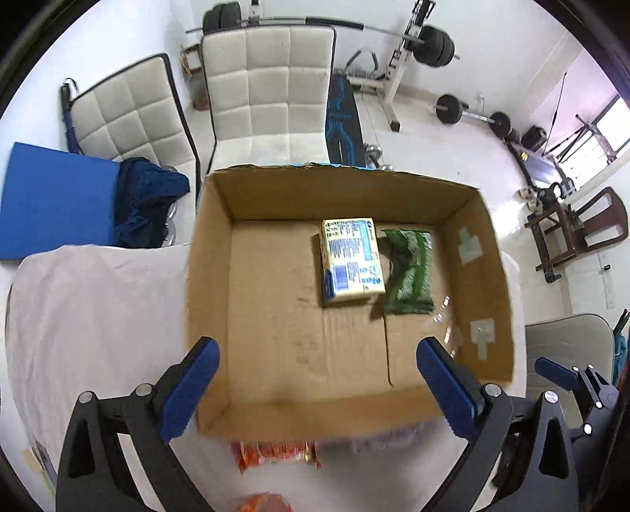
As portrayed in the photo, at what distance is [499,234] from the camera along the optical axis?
1.29 m

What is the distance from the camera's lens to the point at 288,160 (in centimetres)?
76.2

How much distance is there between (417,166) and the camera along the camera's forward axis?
4.571 ft

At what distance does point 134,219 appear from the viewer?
1.681 feet

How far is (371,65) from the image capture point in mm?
1422

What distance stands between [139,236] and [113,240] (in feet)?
0.27

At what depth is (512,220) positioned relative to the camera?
1.37 meters

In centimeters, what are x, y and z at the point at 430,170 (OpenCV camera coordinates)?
(75.2, -65.6, 140.0)

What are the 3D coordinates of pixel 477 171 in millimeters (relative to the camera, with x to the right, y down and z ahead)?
(1263, -768, 1492)

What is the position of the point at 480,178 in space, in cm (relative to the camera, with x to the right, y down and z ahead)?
(125.4, -69.7, 146.6)

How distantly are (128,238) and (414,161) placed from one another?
5.205 feet

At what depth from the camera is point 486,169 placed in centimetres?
153.0

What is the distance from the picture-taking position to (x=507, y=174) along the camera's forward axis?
1.59m

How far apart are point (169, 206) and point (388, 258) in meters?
0.62

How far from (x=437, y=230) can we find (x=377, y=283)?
0.552 feet

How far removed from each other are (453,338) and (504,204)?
178.4cm

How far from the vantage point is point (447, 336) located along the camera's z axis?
29.9cm
